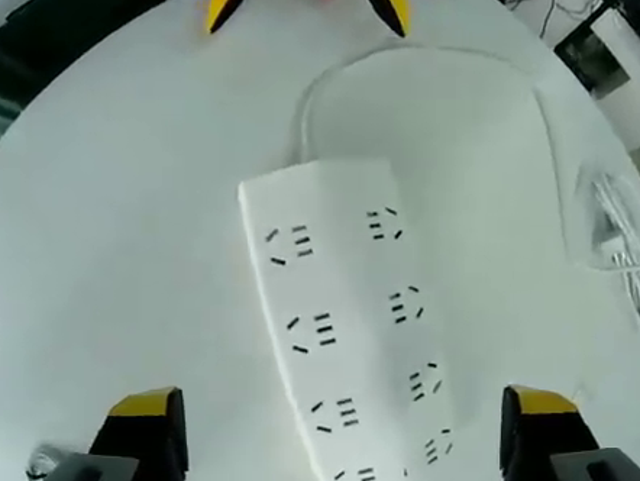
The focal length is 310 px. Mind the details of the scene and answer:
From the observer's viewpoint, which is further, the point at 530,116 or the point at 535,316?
the point at 530,116

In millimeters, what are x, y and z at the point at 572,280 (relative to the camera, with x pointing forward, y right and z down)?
(216, 238, 34)

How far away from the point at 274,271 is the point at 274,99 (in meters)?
0.130

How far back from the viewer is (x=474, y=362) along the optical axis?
0.181 meters

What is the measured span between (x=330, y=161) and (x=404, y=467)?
0.582 feet

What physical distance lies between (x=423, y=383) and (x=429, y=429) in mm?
29

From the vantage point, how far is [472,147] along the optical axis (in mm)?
226

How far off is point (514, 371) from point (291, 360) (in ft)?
0.569

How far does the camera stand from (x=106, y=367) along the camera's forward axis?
144 mm

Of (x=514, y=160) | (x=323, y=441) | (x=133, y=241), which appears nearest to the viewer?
(x=323, y=441)

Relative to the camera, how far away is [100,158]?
0.175 metres

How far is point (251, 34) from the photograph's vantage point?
0.221 metres

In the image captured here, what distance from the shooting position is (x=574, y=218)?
0.235 metres

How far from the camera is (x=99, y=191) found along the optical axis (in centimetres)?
16.9

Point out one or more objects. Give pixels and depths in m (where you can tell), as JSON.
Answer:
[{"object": "round white worktop", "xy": [100, 232], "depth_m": 0.163}, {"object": "power strip", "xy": [345, 331], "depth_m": 0.146}, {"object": "bundled white charger cable", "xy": [629, 255]}]

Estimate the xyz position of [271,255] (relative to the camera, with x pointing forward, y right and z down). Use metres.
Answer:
(0.154, -0.025, 0.008)

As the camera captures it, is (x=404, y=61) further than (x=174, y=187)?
Yes

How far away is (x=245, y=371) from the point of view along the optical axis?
15.8 centimetres
